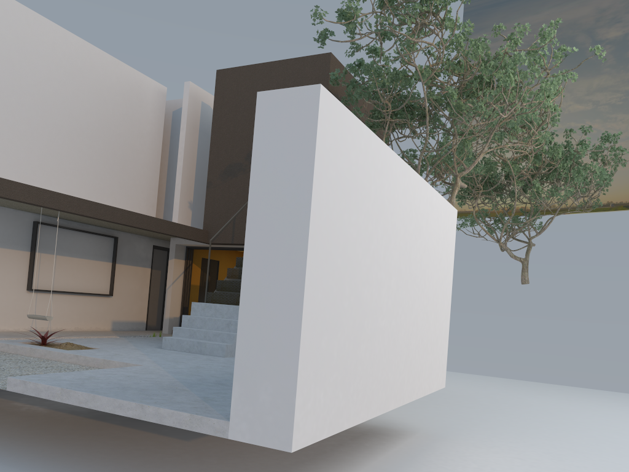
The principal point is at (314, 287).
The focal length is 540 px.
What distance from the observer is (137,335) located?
1107cm

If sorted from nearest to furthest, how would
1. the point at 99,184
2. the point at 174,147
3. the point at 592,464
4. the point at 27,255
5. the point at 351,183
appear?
the point at 351,183 → the point at 592,464 → the point at 27,255 → the point at 99,184 → the point at 174,147

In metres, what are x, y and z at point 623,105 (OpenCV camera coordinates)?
(10.27, -6.04, 18.01)

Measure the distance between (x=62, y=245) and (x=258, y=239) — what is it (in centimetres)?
833

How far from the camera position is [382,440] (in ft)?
21.7

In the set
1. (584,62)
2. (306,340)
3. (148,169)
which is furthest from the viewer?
(584,62)

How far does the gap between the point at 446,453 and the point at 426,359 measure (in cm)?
111

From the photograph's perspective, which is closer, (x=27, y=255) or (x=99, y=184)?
(x=27, y=255)

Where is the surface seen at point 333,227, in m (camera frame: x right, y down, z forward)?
(0.13, -0.42, 3.78)

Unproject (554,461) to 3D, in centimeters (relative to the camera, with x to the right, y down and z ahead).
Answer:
(278, 202, 629)

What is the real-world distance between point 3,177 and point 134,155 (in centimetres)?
318

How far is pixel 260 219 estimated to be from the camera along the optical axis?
3.63 meters

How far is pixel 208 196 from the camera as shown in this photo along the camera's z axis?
11.6m

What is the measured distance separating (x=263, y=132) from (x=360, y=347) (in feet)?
6.02

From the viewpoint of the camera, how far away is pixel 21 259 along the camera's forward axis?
986cm

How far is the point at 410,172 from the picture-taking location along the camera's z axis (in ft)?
17.3

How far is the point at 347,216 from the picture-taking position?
4.00m

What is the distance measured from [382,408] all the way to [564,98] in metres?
18.4

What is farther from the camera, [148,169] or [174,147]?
[174,147]

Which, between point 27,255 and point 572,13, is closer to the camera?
point 27,255

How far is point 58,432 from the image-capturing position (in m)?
5.85

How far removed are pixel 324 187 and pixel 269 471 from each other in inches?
112

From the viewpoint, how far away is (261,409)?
139 inches
